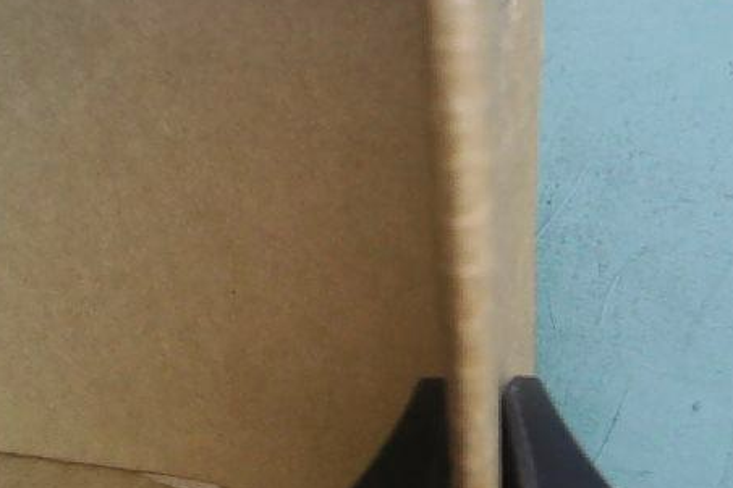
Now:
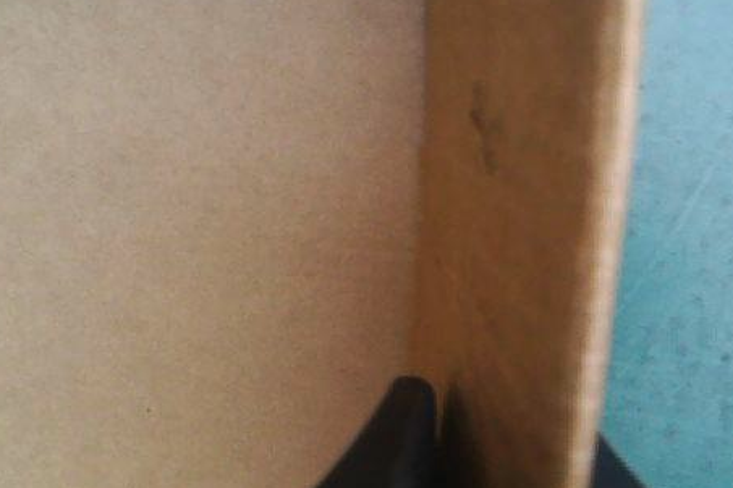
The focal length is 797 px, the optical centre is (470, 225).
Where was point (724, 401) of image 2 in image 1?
[609, 258]
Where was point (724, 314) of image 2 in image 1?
[608, 218]
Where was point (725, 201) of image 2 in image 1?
[607, 170]
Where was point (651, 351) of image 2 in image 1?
[576, 233]
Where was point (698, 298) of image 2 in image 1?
[596, 210]
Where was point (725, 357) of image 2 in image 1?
[609, 238]
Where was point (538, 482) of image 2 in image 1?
on the gripper
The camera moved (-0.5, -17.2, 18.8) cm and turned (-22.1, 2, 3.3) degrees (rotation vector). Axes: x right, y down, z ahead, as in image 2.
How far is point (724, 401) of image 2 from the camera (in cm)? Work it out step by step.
In image 1: (609, 258)
Lens distortion: small
With the camera's turn undone = (609, 258) rotated by (22.1, -2, -3.3) degrees = (580, -68)
Parallax in y = -68 − 401 = -469 px
Pixels from centre = -68 − 225 = -293 px
Depth = (focal length × move down − pixels from centre × move ahead) ÷ parallax = (797 × (-17.2) − (-293) × 18.8) ÷ (-469) = (-13708.4 − (-5508.4)) ÷ (-469) = -8200 ÷ (-469) = 17.5 cm
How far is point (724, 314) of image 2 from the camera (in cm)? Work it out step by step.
In image 1: (608, 218)
Lens distortion: small
With the camera's turn undone = (608, 218) rotated by (22.1, -2, -3.3) degrees = (580, -114)
Parallax in y = -114 − 314 = -428 px
Pixels from centre = -114 − 225 = -339 px
Depth = (focal length × move down − pixels from centre × move ahead) ÷ parallax = (797 × (-17.2) − (-339) × 18.8) ÷ (-428) = (-13708.4 − (-6373.2)) ÷ (-428) = -7335.2 ÷ (-428) = 17.1 cm
